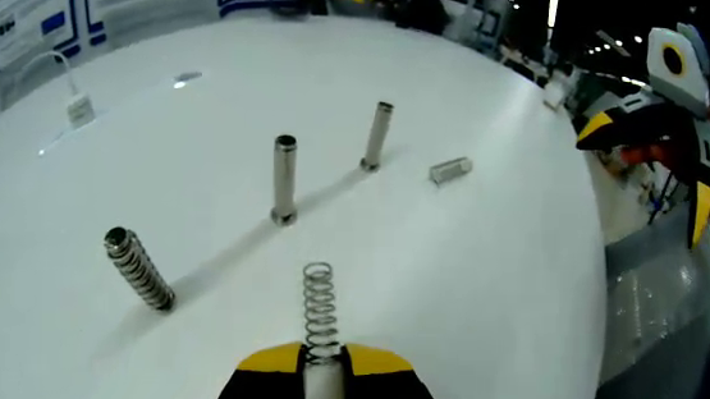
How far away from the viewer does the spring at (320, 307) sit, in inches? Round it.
5 in
